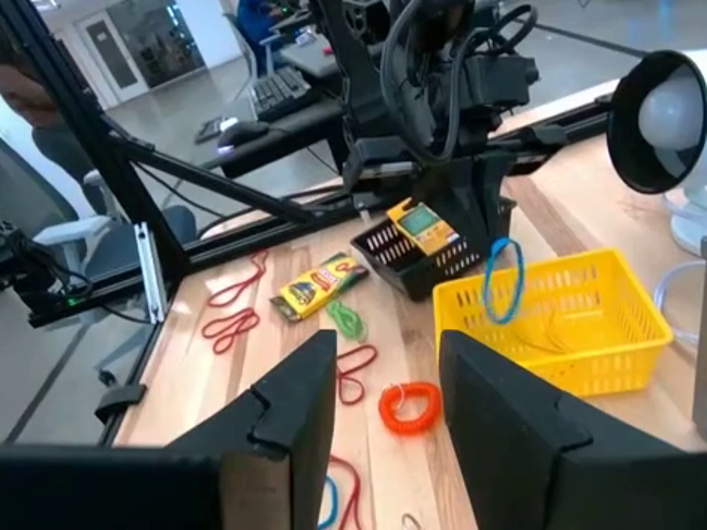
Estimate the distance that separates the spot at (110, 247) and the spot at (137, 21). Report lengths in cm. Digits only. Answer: 394.1
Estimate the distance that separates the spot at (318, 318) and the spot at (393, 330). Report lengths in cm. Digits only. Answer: 10.0
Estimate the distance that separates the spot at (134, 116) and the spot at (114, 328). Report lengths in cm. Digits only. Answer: 317.7
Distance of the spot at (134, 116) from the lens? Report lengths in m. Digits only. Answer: 4.949
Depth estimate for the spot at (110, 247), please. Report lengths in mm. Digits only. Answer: 1953
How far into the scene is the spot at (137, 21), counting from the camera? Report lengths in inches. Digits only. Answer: 190.8
